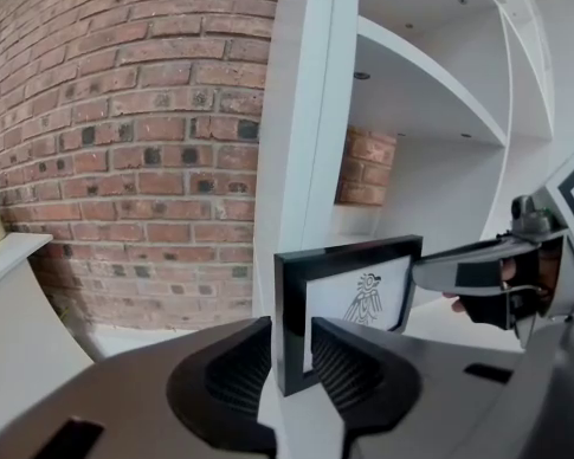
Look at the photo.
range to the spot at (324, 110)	3.3in
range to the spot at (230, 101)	12.3in
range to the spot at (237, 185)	15.3in
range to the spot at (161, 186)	13.6in
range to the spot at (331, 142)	3.6in
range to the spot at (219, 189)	15.1in
